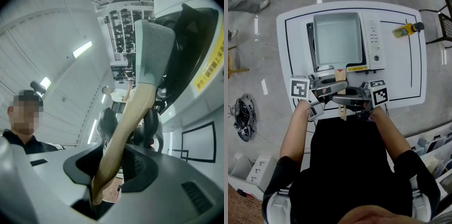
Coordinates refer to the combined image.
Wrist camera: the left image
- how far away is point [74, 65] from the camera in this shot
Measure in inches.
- approximately 63.7 inches
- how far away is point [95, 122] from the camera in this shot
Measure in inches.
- approximately 123.3 inches
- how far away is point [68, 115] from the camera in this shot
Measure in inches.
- approximately 80.4 inches
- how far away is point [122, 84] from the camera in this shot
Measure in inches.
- approximately 195.0 inches
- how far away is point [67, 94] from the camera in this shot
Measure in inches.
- approximately 73.3 inches
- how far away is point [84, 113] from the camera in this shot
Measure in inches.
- approximately 111.9 inches
